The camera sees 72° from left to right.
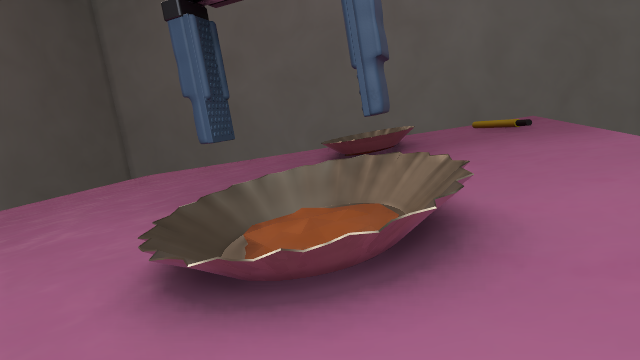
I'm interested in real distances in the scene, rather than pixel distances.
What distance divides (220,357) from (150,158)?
357.3 centimetres

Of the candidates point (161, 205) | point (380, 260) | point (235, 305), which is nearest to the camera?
point (235, 305)

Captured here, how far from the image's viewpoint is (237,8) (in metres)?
3.045

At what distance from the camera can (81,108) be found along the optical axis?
3167 millimetres

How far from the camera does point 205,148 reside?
3.306 metres

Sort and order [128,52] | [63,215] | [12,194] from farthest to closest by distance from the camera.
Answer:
[128,52], [12,194], [63,215]

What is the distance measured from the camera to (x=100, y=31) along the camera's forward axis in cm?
340.1

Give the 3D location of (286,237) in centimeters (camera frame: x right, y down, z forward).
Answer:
(-1.9, 3.2, 24.6)

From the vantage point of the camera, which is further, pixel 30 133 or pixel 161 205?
pixel 30 133

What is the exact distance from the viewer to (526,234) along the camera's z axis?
21.6 centimetres

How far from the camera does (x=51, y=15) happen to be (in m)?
3.024

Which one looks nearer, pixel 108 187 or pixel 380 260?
pixel 380 260

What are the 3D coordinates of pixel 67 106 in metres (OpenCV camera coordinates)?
(-1.755, -0.511, 3.055)

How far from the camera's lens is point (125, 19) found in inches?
130.66

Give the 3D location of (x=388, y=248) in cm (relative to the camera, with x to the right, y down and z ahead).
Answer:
(3.5, 3.5, 22.3)

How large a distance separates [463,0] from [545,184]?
2.637m

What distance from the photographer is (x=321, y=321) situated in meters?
0.160

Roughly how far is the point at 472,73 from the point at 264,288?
2.742 m

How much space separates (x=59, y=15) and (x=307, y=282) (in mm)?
3618

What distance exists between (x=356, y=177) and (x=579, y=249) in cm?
16.8

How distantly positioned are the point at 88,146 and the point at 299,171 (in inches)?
129.66

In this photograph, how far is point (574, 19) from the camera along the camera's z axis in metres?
2.475

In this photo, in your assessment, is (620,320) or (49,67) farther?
(49,67)
